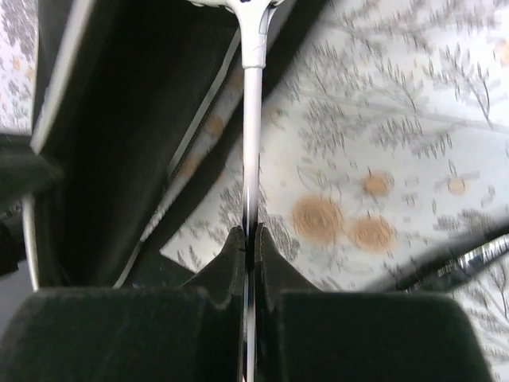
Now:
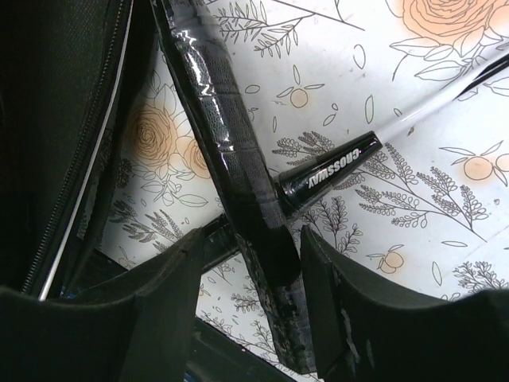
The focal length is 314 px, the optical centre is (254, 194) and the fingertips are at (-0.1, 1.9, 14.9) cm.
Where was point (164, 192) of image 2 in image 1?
[331, 264]
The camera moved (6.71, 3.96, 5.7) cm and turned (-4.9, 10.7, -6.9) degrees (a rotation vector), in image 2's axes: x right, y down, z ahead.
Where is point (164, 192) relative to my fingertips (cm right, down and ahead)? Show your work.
Match in image 1: (331, 264)
Lens distortion: small
Without the rotation = (331, 264) rotated by (4.9, -10.7, 6.9) degrees = (263, 240)
Shift in x = 263 − 164 = 99 px
Pixels from centre = 263 − 254 = 9 px
Depth = (focal length × move right − pixels from centre × move ahead) ÷ shift = (314 × 6.71 − 9 × 5.7) ÷ 99 = (2106.94 − 51.3) ÷ 99 = 2055.64 ÷ 99 = 20.8 cm
Right of the camera = (x − centre x) × depth ÷ focal length = (164 − 254) × 20.8 ÷ 314 = -6.0 cm
Down from the camera = (y − centre y) × depth ÷ focal length = (192 − 194) × 20.8 ÷ 314 = -0.1 cm
Offset = (right, down, depth) − fingertips = (-6.0, -0.1, 20.8) − (-0.1, 1.9, 14.9) = (-5.9, -2.0, 5.9) cm
Between the fingers? no
